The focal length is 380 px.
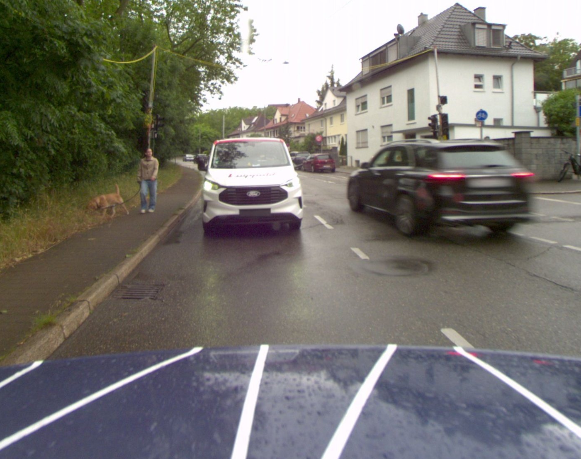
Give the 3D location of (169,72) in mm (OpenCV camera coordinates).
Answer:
(-5994, -7680, 17253)

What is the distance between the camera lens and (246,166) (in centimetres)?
790

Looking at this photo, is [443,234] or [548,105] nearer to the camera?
[443,234]

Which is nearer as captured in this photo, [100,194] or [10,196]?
[10,196]

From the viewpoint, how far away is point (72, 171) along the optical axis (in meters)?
10.4

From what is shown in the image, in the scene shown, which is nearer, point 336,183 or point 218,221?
point 218,221

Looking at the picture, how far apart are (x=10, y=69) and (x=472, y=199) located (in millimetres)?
8473

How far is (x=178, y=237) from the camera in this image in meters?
7.79

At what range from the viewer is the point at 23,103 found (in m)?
5.75

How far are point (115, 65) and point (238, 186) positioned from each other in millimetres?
8456

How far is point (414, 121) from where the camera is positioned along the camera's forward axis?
82.5 feet

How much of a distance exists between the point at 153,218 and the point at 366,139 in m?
26.2

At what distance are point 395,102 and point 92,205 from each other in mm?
23846

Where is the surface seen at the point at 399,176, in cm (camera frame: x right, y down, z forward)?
(206, -103, 731)

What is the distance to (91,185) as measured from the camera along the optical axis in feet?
36.0

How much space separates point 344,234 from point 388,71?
23.7 metres

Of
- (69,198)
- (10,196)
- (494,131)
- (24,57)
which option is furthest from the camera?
(494,131)

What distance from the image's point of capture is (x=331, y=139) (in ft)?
177

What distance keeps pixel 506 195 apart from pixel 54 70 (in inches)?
271

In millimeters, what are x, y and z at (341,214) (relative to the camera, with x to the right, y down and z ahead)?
(1301, -428, 10157)

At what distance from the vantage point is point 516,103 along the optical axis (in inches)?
986

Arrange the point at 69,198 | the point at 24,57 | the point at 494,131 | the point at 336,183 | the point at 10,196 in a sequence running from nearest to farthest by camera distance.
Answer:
the point at 24,57 < the point at 10,196 < the point at 69,198 < the point at 336,183 < the point at 494,131

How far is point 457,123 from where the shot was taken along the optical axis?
79.0ft
